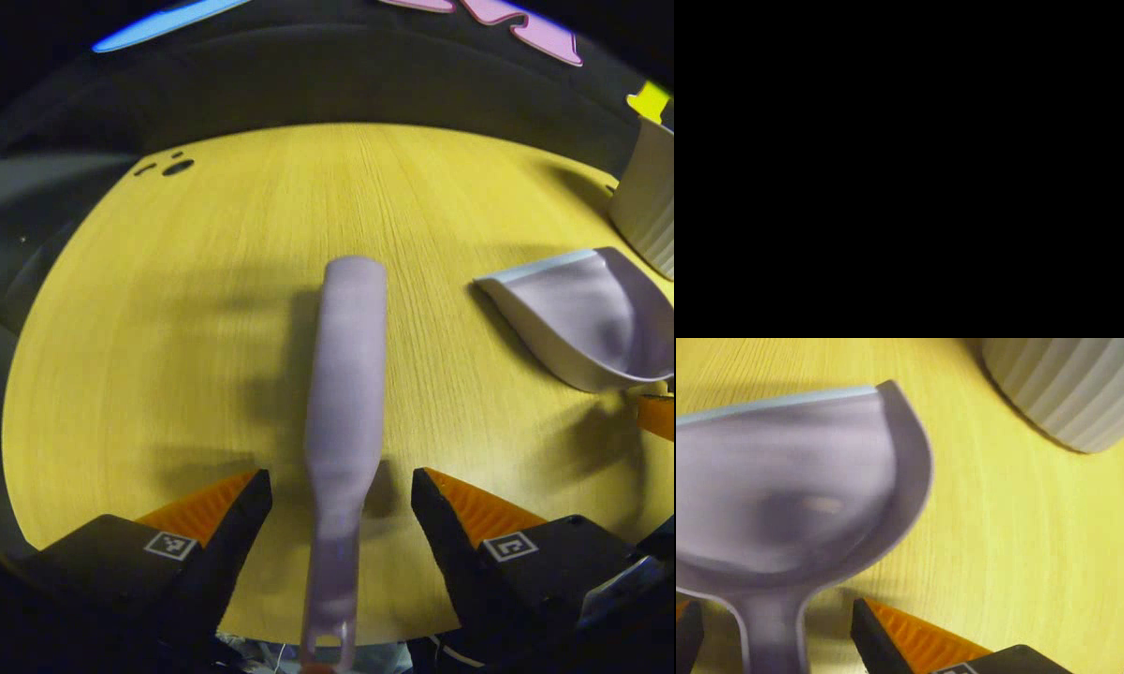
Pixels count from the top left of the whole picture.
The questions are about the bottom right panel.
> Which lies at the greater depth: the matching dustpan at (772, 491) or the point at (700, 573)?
the matching dustpan at (772, 491)
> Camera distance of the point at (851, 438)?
19.2 centimeters
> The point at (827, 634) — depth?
16.4 centimeters
